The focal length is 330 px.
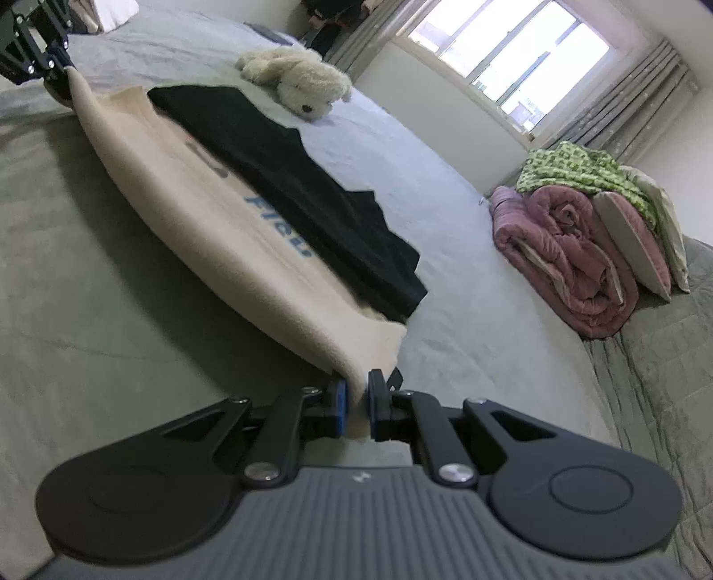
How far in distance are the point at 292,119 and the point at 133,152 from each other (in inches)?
17.39

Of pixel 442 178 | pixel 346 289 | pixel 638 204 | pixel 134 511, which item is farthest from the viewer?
pixel 442 178

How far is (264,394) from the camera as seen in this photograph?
0.182 meters

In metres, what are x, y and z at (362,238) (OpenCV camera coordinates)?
(0.004, -0.063, 0.354)

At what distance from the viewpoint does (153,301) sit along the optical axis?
16.9cm

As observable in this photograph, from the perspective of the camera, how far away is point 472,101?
6.935 feet

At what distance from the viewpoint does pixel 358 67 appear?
2.215 meters

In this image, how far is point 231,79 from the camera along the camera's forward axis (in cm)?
49.7

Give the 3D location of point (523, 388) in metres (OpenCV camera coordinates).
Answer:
(0.221, 0.123, 0.397)

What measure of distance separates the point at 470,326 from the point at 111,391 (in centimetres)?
39.1

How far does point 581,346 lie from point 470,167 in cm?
187.6

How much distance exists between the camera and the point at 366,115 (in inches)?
39.07

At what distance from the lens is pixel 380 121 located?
1.069 meters

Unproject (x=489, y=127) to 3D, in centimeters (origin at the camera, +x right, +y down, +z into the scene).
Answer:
(98.9, -128.4, 214.1)

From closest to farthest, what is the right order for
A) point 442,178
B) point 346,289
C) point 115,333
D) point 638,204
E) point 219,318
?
point 115,333 < point 219,318 < point 346,289 < point 638,204 < point 442,178

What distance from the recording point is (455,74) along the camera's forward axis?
2093 millimetres

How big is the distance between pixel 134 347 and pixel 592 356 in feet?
3.474

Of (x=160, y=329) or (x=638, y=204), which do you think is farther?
(x=638, y=204)

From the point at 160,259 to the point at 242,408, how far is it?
15.4 cm

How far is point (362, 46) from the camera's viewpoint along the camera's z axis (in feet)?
6.789

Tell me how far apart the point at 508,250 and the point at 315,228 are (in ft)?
2.375

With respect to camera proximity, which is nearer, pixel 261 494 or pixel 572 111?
pixel 261 494

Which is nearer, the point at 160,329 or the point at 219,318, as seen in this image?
the point at 160,329
